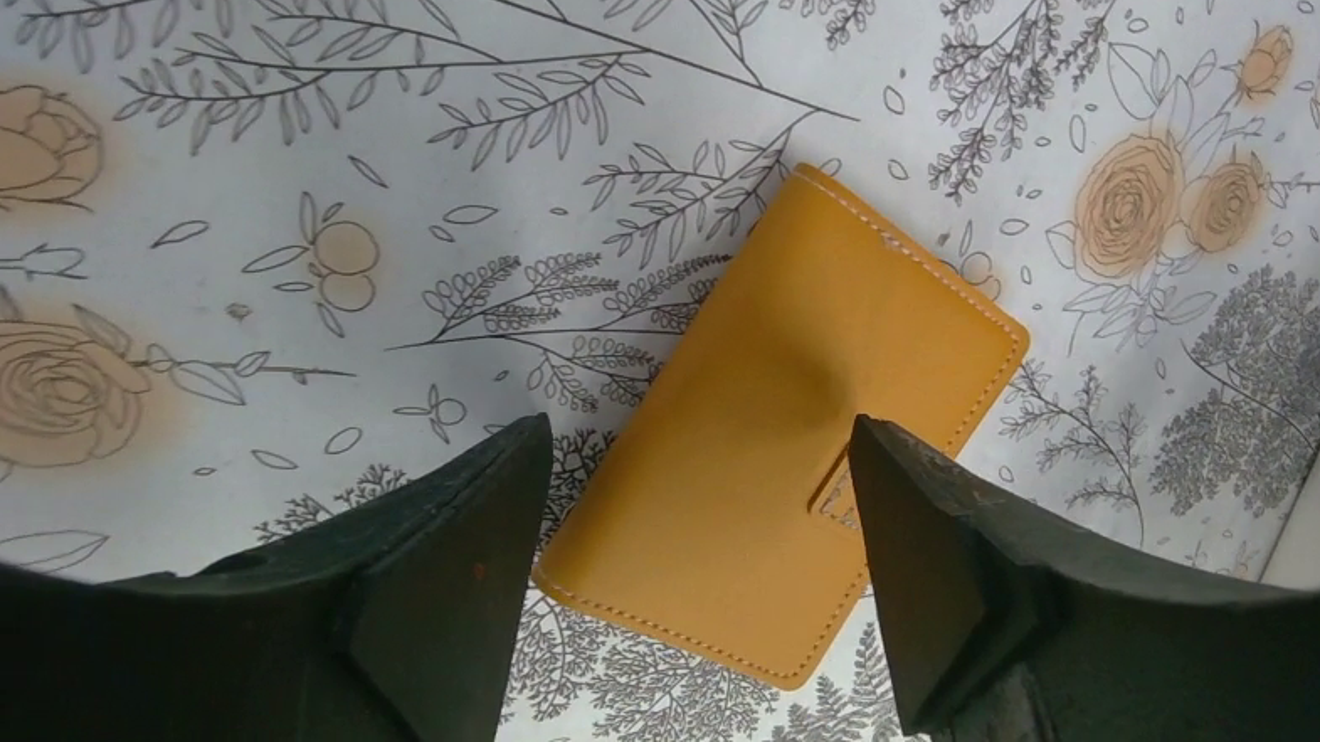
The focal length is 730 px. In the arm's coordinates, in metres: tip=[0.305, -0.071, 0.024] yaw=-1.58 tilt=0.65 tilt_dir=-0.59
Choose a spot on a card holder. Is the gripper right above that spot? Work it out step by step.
Card holder: pixel (705, 552)
Where the gripper would land: (705, 436)
Gap right in the image ≈ -0.001 m
Gap up in the image ≈ -0.027 m
Image right, in the arm's axes = (cos(yaw), sin(yaw)) = (cos(-1.58), sin(-1.58)) = (-0.009, -1.000)
Image up, in the arm's axes = (-sin(yaw), cos(yaw)) = (1.000, -0.009)
Move = gap right * image right + gap up * image up = -0.001 * (-0.009, -1.000) + (-0.027) * (1.000, -0.009) = (-0.027, 0.001) m
New position = tip + move = (0.305, -0.071) + (-0.027, 0.001) = (0.278, -0.070) m
Distance to move = sqrt((-0.027)^2 + 0.001^2) = 0.027 m
Lined up (within 0.02 m)? 0.027 >= 0.02, so no
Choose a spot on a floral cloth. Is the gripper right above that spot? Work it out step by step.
Floral cloth: pixel (399, 160)
Where the gripper would land: (705, 436)
Gap right in the image ≈ -0.052 m
Gap up in the image ≈ 0.056 m
Image right, in the arm's axes = (cos(yaw), sin(yaw)) = (cos(-1.58), sin(-1.58)) = (-0.009, -1.000)
Image up, in the arm's axes = (-sin(yaw), cos(yaw)) = (1.000, -0.009)
Move = gap right * image right + gap up * image up = -0.052 * (-0.009, -1.000) + 0.056 * (1.000, -0.009) = (0.056, 0.051) m
New position = tip + move = (0.305, -0.071) + (0.056, 0.051) = (0.361, -0.020) m
Distance to move = sqrt(0.056^2 + 0.051^2) = 0.076 m
Lined up (within 0.02 m)? 0.076 >= 0.02, so no
